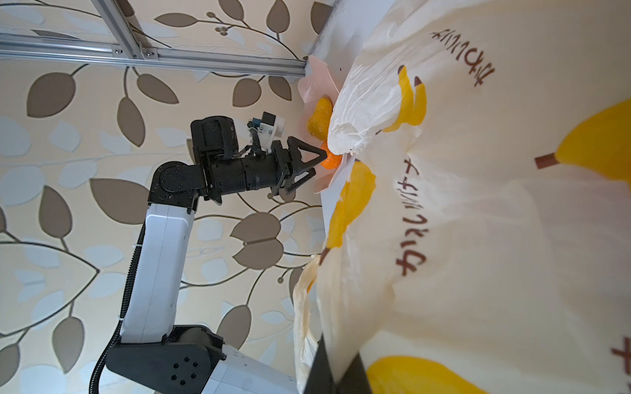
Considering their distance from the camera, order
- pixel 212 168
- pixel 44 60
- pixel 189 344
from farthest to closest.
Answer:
1. pixel 44 60
2. pixel 212 168
3. pixel 189 344

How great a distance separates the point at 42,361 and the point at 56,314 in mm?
92

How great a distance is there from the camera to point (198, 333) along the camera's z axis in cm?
39.4

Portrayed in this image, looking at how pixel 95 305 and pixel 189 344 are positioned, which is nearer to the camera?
pixel 189 344

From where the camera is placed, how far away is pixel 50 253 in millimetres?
627

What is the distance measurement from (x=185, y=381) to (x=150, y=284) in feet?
0.444

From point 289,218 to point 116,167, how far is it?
467mm

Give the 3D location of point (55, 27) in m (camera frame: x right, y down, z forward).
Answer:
(-0.565, -0.344, 0.594)

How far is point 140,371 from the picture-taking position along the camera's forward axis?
350 millimetres

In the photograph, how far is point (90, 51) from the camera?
2.169 ft

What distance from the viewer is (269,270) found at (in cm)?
77.9

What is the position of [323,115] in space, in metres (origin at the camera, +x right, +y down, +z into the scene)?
(0.019, -0.163, 0.542)

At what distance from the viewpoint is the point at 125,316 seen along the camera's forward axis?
1.186 feet

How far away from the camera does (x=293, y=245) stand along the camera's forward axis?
0.808m

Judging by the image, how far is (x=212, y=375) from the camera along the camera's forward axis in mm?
371

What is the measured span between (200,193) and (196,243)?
346 mm

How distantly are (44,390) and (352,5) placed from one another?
3.301ft

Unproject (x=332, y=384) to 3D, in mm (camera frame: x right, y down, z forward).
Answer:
(5, 48, 70)

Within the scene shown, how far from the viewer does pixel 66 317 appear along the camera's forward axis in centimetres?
62.5

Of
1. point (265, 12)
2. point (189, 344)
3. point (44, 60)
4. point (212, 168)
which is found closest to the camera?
point (189, 344)

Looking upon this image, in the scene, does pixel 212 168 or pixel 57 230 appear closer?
pixel 212 168

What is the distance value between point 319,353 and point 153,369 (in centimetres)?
38.5

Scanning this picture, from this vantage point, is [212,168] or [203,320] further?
[203,320]
